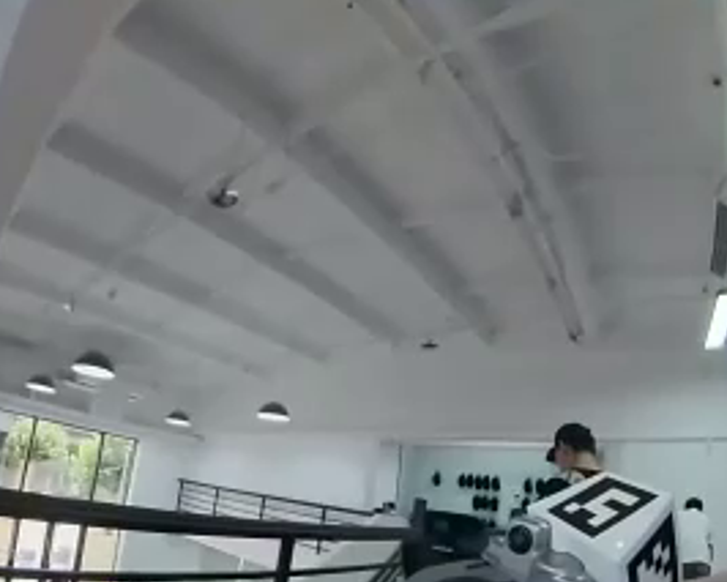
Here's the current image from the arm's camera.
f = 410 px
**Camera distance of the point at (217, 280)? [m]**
~5.19 m

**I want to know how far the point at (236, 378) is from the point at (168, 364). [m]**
~1.26 m

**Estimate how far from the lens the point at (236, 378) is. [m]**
~6.96 m

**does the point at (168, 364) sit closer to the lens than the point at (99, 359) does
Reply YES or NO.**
NO

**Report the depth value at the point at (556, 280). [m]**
~4.31 m

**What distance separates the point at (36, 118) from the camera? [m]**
~1.09 m

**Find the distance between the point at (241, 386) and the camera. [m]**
~6.87 m

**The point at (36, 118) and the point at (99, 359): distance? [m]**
~3.86 m

